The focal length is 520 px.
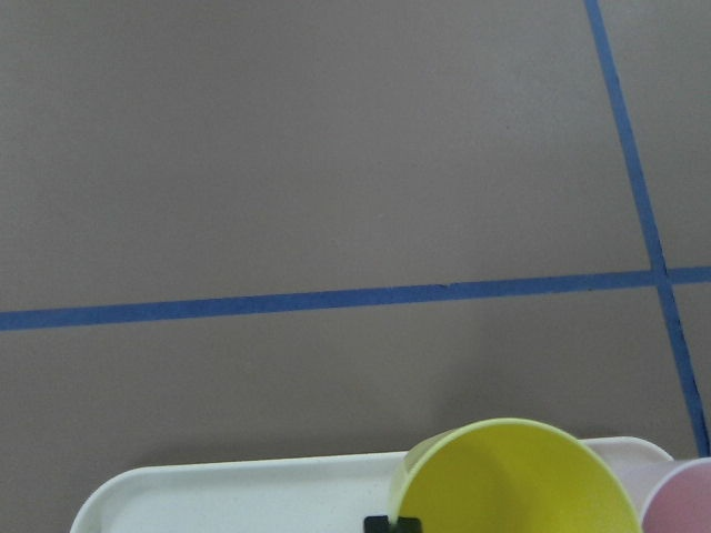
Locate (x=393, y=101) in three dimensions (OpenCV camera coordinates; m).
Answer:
(0.024, -0.107, 0.329)

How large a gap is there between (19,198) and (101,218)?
47mm

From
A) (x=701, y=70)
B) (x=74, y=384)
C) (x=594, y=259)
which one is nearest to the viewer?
(x=74, y=384)

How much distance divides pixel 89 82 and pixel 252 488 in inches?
10.05

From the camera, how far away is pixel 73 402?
0.860 feet

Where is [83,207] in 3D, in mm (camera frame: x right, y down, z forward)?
(-154, -35, 291)

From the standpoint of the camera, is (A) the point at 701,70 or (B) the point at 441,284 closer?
(B) the point at 441,284

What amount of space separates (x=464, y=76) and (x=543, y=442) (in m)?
0.236

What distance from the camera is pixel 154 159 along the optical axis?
30.3 centimetres

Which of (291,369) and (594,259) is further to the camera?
(594,259)

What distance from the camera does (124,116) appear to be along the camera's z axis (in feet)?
1.015

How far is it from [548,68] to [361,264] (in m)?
0.190

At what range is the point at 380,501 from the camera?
26.0cm

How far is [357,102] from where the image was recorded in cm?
32.6

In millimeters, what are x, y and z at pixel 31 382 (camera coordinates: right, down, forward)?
(-166, 58, 263)

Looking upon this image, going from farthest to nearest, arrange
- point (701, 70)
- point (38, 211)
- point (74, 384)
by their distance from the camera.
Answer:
point (701, 70) → point (38, 211) → point (74, 384)

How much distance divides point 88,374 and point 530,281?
0.247m

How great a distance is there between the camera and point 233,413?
0.267 metres

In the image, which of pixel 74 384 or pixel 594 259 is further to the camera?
pixel 594 259

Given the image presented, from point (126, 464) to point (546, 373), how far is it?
0.740 feet

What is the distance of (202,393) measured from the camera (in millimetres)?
269

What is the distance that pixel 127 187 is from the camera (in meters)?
0.297

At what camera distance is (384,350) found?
0.283m
